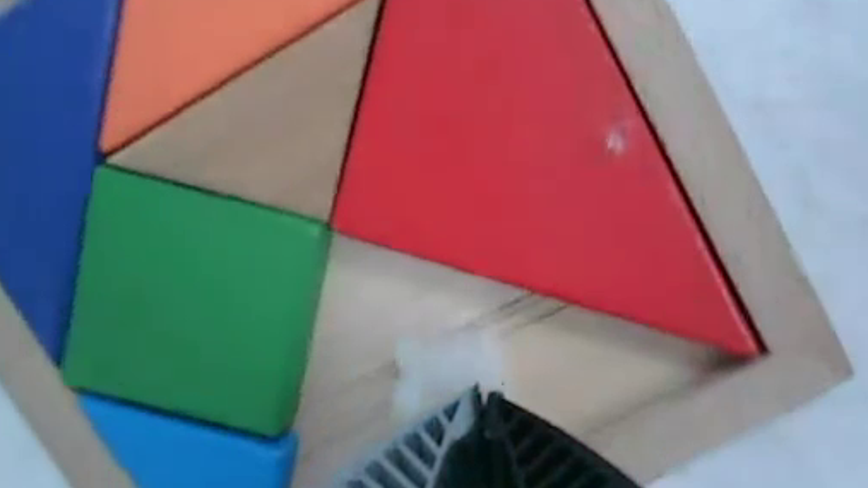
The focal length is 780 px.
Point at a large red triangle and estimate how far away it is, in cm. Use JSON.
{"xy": [511, 156], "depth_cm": 11.0}
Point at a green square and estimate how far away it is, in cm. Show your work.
Location: (194, 293)
Edges: (79, 274), (310, 333)
Span in pixels = √((310 - 79)² + (333 - 274)²) = 238 px
True span ≈ 3.4 cm
Depth = focal length · true span / span in pixels = 780 · 3.4 / 238 = 11.1 cm
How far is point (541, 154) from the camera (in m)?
0.110
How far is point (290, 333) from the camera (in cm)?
11.6
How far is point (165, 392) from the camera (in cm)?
11.9
